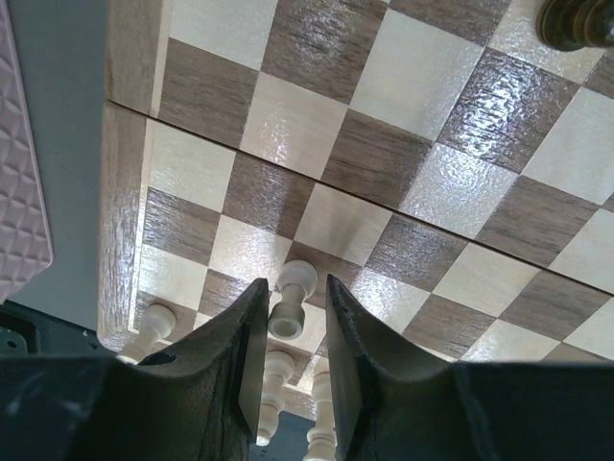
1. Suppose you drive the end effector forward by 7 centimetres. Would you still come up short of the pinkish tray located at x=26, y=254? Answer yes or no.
no
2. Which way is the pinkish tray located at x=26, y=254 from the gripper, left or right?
left
